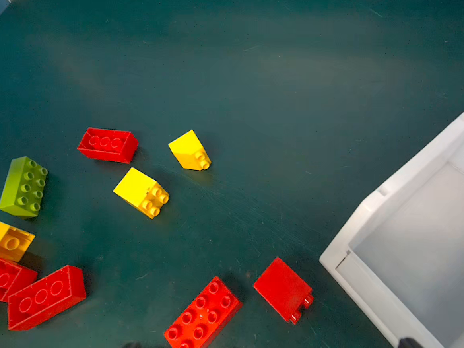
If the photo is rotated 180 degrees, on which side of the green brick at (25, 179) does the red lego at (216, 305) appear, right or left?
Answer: left
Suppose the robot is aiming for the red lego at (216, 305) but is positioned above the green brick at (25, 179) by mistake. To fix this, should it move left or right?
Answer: right
